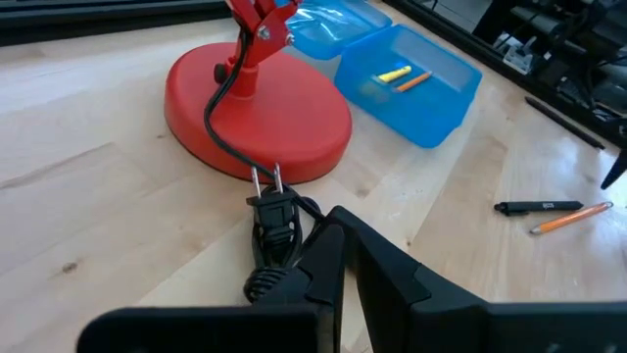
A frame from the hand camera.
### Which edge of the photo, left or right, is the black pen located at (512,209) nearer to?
right

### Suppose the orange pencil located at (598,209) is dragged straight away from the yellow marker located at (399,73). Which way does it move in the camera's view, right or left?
right

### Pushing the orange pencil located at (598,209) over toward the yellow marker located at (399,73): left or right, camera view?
left

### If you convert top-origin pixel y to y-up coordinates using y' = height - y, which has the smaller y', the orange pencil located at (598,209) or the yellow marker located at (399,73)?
the orange pencil

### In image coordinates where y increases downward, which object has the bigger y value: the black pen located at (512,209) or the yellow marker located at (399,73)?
the black pen

